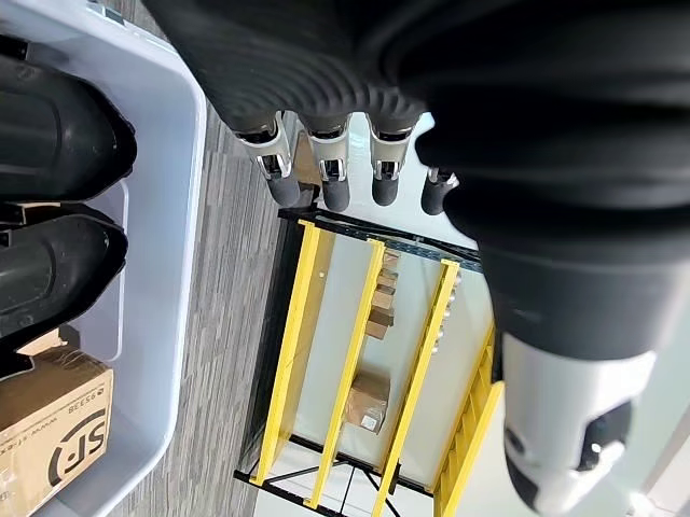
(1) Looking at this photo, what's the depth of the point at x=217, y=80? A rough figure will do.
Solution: Approximately 3 in
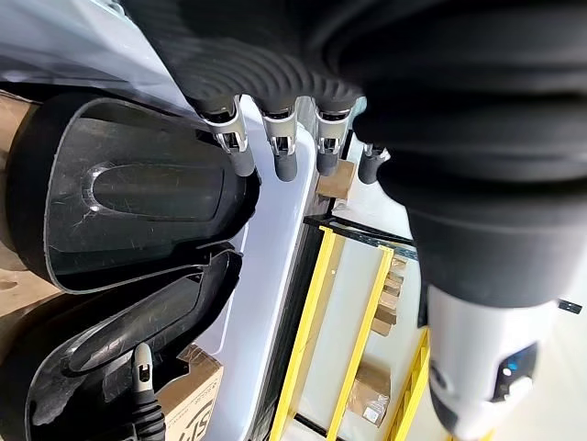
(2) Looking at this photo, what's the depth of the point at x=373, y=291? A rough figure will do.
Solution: Approximately 49 in
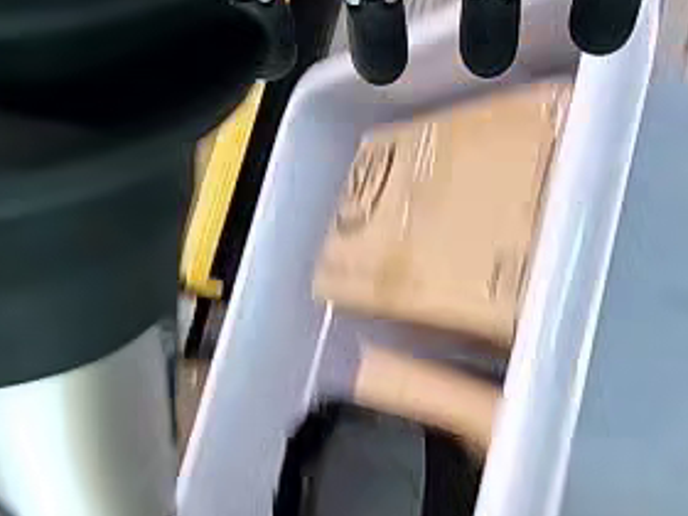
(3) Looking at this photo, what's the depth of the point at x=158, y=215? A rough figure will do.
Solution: Approximately 4 in
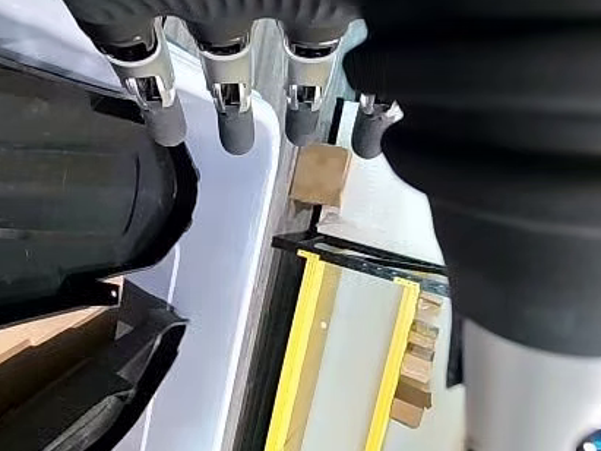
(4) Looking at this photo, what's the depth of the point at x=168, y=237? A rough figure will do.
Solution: Approximately 15 in
